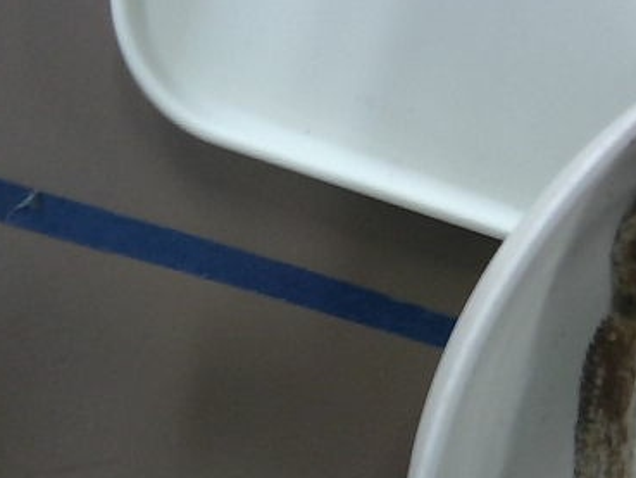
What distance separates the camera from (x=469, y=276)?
0.231m

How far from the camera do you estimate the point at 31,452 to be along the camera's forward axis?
0.205 metres

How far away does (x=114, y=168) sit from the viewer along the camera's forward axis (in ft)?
0.657

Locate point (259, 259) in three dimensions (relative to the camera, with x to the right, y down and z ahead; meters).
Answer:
(-0.016, 0.006, 0.213)

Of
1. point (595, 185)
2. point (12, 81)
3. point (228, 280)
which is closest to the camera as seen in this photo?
point (595, 185)

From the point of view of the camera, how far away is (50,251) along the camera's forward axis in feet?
0.653

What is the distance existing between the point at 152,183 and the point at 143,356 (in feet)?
0.147

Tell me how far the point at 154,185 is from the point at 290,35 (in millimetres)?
51

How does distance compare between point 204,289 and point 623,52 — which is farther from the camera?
point 623,52

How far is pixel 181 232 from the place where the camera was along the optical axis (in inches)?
8.15

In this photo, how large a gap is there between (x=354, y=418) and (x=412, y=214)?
6.0 cm

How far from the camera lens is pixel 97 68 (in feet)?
0.642

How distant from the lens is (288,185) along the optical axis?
213 millimetres

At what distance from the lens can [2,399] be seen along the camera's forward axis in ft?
0.659

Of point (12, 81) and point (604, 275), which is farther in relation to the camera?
point (12, 81)

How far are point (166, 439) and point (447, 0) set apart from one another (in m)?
0.139

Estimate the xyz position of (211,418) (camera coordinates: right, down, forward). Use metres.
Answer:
(-0.029, 0.049, 0.216)

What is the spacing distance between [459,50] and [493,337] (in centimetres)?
9.5

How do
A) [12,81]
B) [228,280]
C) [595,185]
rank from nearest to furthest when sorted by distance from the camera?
[595,185], [12,81], [228,280]

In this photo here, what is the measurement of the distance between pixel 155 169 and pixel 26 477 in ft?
0.280

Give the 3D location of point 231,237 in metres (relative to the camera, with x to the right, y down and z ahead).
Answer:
(-0.023, 0.000, 0.211)

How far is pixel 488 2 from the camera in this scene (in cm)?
21.8

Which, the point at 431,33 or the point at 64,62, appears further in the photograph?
the point at 431,33
